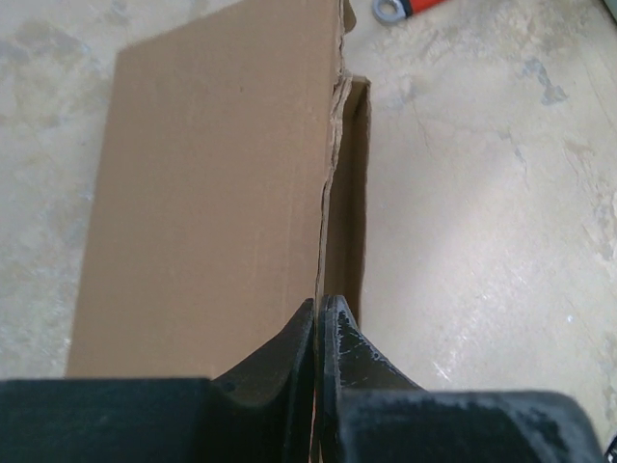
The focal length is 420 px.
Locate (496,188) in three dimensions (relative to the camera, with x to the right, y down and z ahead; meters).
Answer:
(0.180, -0.041, 0.382)

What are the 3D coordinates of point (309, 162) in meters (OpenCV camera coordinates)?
(0.001, -0.032, 0.197)

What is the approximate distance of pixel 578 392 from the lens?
0.349 metres

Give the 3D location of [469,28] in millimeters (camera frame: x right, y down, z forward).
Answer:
(168, -211, 415)

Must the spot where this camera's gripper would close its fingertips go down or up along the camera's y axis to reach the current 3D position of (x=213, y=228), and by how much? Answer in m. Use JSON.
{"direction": "up", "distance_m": 0.027}

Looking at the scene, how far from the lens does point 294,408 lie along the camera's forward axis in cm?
8.1

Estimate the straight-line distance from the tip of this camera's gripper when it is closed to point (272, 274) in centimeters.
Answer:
5.4

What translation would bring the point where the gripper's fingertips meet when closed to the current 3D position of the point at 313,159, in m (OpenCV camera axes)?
(-0.003, -0.059, 0.047)

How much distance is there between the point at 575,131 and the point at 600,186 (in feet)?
0.204

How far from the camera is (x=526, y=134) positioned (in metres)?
0.396

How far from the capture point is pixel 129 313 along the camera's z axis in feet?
0.807

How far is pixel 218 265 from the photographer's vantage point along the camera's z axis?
21.8 centimetres

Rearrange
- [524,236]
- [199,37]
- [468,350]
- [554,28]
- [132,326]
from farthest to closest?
[554,28] > [524,236] > [468,350] > [199,37] > [132,326]

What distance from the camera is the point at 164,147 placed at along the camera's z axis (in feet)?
0.862

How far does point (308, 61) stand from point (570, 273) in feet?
1.050

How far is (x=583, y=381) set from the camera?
1.153 ft

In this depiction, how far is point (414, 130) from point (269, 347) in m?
0.331

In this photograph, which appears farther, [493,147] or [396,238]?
[493,147]

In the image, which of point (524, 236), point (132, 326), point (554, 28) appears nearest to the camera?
point (132, 326)

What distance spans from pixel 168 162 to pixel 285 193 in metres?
0.094

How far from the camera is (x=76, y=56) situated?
0.376m

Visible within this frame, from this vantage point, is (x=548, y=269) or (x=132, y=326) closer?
(x=132, y=326)

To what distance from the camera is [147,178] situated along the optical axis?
0.263 m

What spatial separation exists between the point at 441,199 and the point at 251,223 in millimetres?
224

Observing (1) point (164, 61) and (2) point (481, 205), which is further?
(2) point (481, 205)

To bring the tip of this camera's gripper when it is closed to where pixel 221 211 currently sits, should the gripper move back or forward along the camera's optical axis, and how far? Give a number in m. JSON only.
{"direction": "forward", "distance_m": 0.077}

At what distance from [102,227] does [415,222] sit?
0.246 m
